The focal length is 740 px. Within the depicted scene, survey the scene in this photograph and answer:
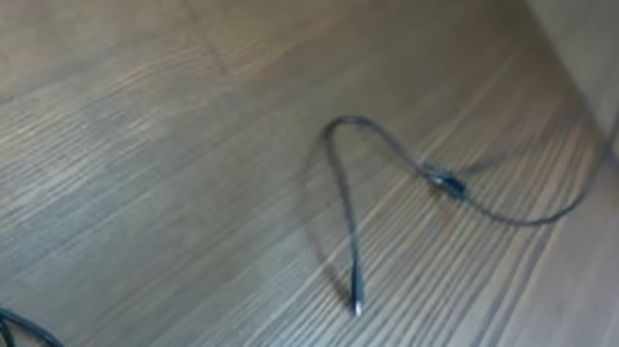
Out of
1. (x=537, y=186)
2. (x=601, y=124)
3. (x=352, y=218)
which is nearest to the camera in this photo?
(x=352, y=218)

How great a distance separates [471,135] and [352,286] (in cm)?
23.3

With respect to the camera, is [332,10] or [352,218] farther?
[332,10]

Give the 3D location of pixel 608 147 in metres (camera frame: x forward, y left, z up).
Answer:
(0.867, -0.310, 0.025)

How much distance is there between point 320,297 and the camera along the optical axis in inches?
17.67

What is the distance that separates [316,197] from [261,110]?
6.5 cm

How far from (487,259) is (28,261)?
390mm

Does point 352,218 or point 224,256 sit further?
point 352,218

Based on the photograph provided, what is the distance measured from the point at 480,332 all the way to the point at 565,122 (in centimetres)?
32.8

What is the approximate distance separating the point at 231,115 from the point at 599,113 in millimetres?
551

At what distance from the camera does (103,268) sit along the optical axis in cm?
34.4

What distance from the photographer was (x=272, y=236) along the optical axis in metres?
0.438

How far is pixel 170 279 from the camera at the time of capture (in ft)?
1.216

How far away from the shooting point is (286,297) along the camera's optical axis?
1.403ft

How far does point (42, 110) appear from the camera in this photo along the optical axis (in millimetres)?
351

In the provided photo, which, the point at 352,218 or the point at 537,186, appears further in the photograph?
the point at 537,186

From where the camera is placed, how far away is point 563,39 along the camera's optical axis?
2.836ft

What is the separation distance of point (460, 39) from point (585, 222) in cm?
21.3

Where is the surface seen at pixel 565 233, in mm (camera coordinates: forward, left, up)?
(715, -223, -56)

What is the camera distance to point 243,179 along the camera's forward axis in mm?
438

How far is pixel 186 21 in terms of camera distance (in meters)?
0.452

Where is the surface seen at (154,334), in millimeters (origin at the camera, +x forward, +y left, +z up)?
(351, 76, -79)

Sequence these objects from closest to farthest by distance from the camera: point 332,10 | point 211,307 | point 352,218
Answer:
point 211,307
point 352,218
point 332,10
